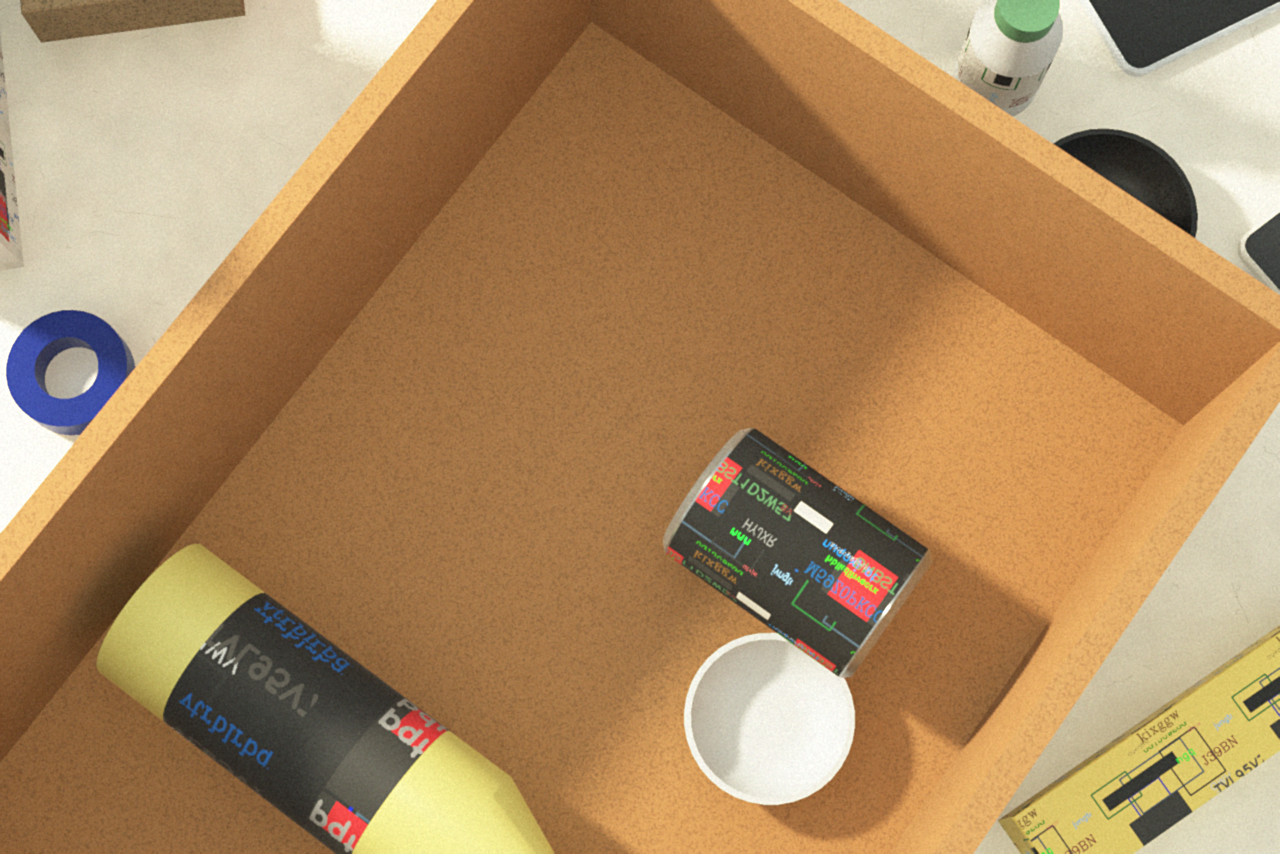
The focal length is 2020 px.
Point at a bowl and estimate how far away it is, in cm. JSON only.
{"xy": [768, 720], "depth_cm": 98.7}
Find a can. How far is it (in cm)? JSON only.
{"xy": [795, 551], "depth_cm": 92.8}
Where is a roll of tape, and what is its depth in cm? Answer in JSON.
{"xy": [47, 346], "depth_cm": 101.9}
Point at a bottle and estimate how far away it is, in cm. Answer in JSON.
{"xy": [1010, 50], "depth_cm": 99.7}
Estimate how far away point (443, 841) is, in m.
0.90
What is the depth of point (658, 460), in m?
1.02
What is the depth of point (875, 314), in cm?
103.9
